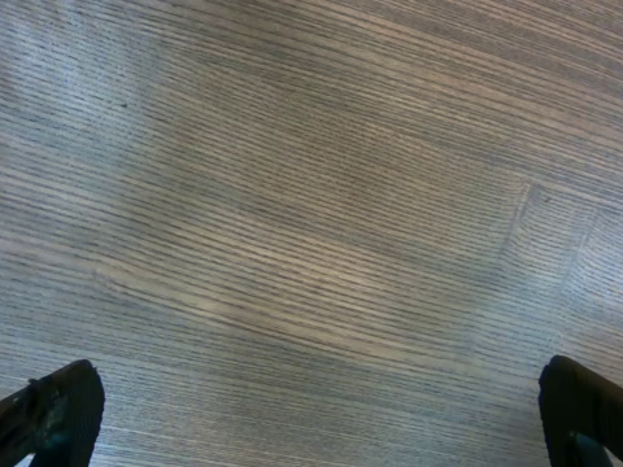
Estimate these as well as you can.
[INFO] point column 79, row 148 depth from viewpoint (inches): 6.5
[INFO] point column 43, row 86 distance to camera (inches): 6.3
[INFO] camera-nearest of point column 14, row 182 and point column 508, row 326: point column 14, row 182
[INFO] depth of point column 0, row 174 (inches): 6.4
